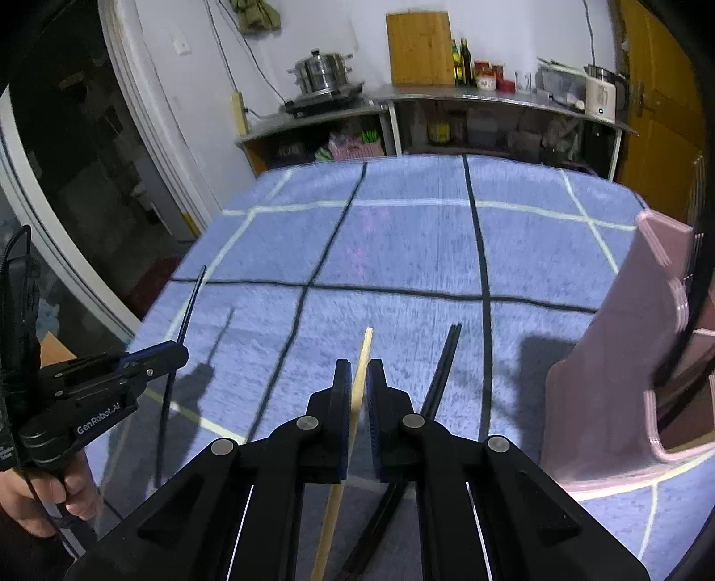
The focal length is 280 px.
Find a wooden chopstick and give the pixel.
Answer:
(363, 357)

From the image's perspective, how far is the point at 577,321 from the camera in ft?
0.585

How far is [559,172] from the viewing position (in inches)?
12.47

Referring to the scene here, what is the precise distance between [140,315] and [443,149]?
213.9cm

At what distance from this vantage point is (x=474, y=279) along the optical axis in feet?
0.753

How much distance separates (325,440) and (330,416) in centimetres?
1.0

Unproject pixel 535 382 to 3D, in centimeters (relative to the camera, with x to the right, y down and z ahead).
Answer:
(12.9, 5.9, 16.1)

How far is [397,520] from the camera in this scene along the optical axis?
128mm

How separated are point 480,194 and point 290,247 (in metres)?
0.252

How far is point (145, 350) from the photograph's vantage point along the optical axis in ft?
0.517

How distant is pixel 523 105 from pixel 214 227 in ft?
3.576

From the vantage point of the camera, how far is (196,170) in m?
0.945

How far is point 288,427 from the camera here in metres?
0.075

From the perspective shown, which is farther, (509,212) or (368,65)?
(368,65)

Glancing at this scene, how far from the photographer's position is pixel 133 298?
163.3cm

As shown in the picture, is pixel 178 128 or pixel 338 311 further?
pixel 178 128

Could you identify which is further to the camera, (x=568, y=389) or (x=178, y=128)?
(x=178, y=128)

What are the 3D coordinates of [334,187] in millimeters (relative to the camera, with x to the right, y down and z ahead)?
(-32, -175, 398)
